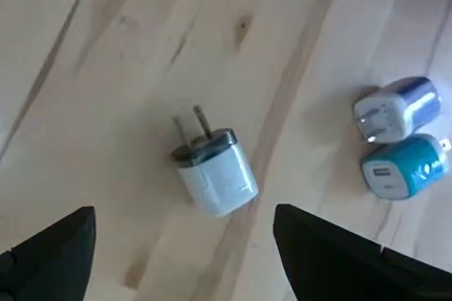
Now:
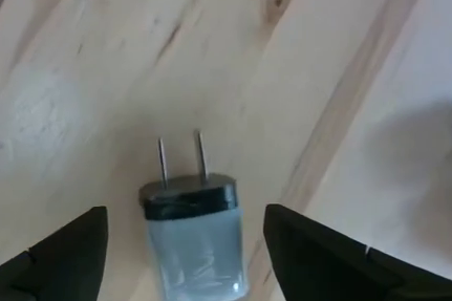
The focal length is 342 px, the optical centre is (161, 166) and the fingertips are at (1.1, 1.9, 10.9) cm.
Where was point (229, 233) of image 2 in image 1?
[236, 158]
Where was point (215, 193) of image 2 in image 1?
[222, 138]
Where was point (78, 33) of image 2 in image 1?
[120, 46]
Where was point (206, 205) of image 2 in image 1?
[222, 145]
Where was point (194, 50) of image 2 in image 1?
[194, 58]
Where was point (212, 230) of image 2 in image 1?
[225, 160]
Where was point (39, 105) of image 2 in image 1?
[94, 98]
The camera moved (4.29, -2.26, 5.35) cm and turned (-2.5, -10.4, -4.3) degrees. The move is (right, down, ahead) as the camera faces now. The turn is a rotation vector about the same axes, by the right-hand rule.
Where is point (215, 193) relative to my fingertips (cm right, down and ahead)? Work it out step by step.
Match in image 1: (222, 138)
Lens distortion: small
Corrected for the turn = (222, 138) rotated by (2.5, 10.4, 4.3) degrees = (292, 128)
Parallax in x = 292 - 215 = 77 px
Pixels from centre = 292 - 161 = 131 px
Depth = (focal length * move right - pixels from centre * move ahead) / parallax = (342 * 4.29 - 131 * 5.35) / 77 = (1467.18 - 700.85) / 77 = 766.33 / 77 = 10.0 cm
Right of the camera = (x - centre x) * depth / focal length = (215 - 161) * 10.0 / 342 = 1.6 cm
Down from the camera = (y - centre y) * depth / focal length = (193 - 166) * 10.0 / 342 = 0.8 cm
Offset = (right, down, depth) - fingertips = (1.6, 0.8, 10.0) - (1.1, 1.9, 10.9) = (0.5, -1.1, -0.9) cm
Would closing now pinch that exact spot? maybe
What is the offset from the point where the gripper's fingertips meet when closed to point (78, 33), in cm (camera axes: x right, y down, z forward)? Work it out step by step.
Match in image 1: (120, 46)
Lens distortion: small
Corrected for the turn = (120, 46) rotated by (2.5, 10.4, 4.3) degrees = (192, 29)
Parallax in x = 192 - 78 = 114 px
Pixels from centre = 192 - 161 = 31 px
Depth = (focal length * move right - pixels from centre * move ahead) / parallax = (342 * 4.29 - 31 * 5.35) / 114 = (1467.18 - 165.85) / 114 = 1301.33 / 114 = 11.4 cm
Right of the camera = (x - centre x) * depth / focal length = (78 - 161) * 11.4 / 342 = -2.8 cm
Down from the camera = (y - centre y) * depth / focal length = (33 - 166) * 11.4 / 342 = -4.4 cm
Offset = (right, down, depth) - fingertips = (-2.8, -4.4, 11.4) - (1.1, 1.9, 10.9) = (-3.9, -6.3, 0.5) cm
Would closing now pinch that exact spot? no
